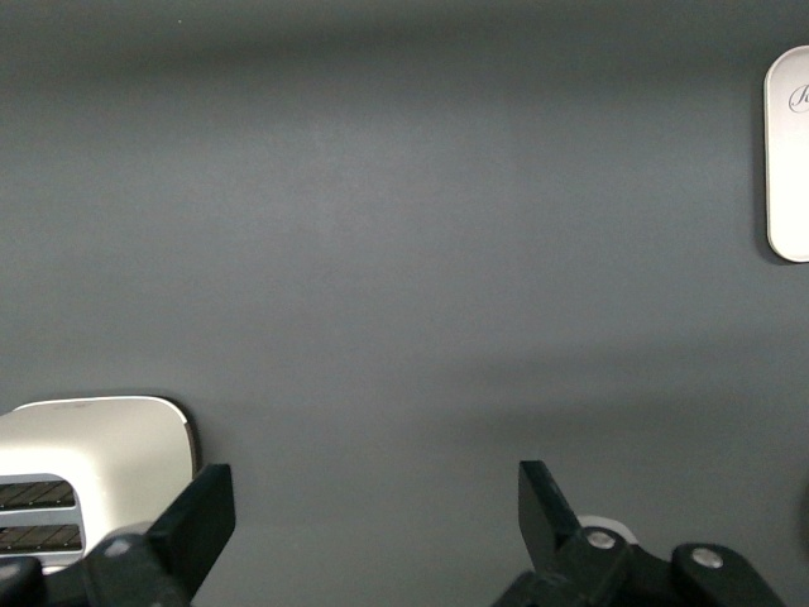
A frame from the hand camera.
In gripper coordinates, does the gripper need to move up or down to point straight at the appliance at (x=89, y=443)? down
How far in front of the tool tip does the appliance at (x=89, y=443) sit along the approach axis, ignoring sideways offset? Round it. 0.27 metres
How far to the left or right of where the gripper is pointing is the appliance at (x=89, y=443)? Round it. 0.28 metres to the left
